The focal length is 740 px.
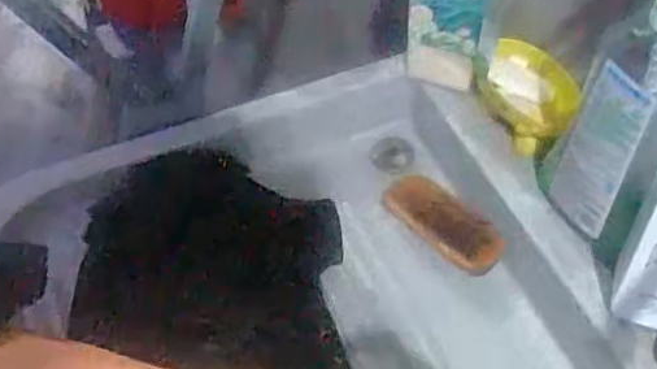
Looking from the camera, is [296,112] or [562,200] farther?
[296,112]

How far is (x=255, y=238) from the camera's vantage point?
70.6cm

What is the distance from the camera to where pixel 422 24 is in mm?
723

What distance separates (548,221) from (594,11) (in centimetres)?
19.8

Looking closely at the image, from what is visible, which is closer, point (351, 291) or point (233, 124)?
point (351, 291)

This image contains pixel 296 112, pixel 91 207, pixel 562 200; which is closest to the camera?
pixel 562 200

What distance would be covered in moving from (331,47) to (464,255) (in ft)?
1.92

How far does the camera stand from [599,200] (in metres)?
0.60

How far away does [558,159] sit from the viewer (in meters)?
0.64

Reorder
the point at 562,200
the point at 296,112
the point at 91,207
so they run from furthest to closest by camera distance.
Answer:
1. the point at 296,112
2. the point at 91,207
3. the point at 562,200

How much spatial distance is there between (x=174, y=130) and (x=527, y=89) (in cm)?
35.7

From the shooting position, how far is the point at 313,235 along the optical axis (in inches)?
27.39

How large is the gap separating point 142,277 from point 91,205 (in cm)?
8.5

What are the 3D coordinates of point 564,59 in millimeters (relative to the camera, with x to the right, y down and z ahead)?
(242, -128, 742)

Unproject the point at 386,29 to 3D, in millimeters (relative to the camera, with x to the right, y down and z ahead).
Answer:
(92, -244, 1151)

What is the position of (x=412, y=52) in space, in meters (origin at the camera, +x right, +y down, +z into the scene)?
(0.088, -0.137, 0.759)

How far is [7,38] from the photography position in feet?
2.62

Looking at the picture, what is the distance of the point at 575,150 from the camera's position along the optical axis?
0.60m

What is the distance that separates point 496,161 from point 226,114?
28.2 centimetres

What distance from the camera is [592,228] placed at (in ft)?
2.06

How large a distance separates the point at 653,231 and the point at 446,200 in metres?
0.24

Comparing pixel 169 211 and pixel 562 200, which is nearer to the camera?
pixel 562 200

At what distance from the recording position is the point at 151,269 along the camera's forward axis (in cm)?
70.6
